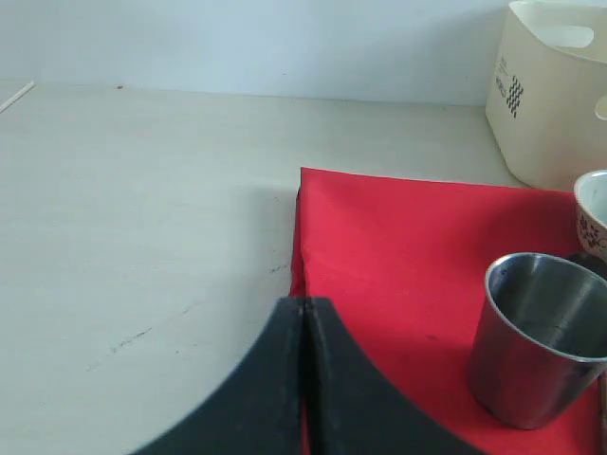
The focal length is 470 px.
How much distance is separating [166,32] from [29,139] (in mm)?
214

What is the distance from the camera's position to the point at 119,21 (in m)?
0.599

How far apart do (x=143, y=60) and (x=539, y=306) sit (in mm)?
555

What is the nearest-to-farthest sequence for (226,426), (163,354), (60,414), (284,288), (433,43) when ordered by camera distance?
(226,426)
(60,414)
(163,354)
(284,288)
(433,43)

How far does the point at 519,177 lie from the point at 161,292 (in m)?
0.391

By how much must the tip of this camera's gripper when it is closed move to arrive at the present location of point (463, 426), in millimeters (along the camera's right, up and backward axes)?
(91, -94, -151)

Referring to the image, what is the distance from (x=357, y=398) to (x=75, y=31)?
0.664 metres

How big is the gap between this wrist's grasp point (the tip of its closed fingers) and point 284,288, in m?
0.245

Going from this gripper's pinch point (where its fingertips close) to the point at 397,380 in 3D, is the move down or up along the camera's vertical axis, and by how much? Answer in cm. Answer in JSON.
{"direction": "down", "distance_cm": 7.7}

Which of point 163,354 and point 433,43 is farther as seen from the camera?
point 433,43

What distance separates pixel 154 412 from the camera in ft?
0.911

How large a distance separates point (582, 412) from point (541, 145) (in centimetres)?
28.2

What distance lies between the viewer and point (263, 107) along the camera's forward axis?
2.055 ft

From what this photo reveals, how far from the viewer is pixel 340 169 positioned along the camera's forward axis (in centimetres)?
51.1

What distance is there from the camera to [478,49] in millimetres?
618

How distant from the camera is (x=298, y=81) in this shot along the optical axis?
644 mm

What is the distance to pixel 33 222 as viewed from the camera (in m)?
0.412

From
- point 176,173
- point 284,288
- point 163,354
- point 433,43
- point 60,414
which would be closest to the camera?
point 60,414

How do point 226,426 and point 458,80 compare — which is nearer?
point 226,426

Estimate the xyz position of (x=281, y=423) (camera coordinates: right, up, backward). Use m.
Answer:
(-0.003, -0.030, -0.065)

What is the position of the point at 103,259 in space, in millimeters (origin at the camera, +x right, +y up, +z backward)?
(-160, -43, -379)

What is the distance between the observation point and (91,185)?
461 mm

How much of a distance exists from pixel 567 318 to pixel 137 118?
0.500 meters

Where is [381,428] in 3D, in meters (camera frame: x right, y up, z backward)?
(0.011, -0.030, -0.064)

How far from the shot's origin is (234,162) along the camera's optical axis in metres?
0.510

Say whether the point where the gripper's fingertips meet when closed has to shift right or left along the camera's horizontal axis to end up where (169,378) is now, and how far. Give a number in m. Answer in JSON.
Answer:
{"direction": "left", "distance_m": 0.085}

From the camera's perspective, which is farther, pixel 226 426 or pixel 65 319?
pixel 65 319
